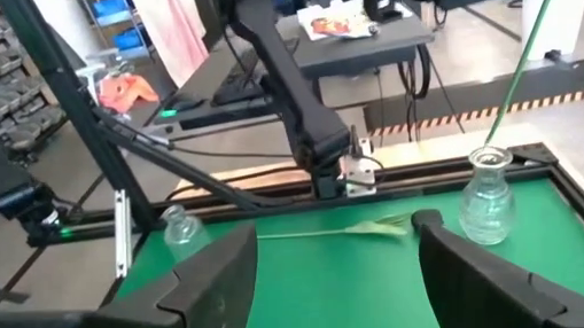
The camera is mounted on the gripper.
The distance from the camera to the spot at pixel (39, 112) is 3.82m.
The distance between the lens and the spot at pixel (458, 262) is 0.08m.
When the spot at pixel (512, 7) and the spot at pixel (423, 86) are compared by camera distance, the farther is the spot at pixel (512, 7).
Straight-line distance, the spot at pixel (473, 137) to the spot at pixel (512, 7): 4.19m.
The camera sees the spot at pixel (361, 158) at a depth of 0.71m.
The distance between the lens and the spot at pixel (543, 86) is 2.48m.
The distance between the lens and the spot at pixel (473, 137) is 0.72m.
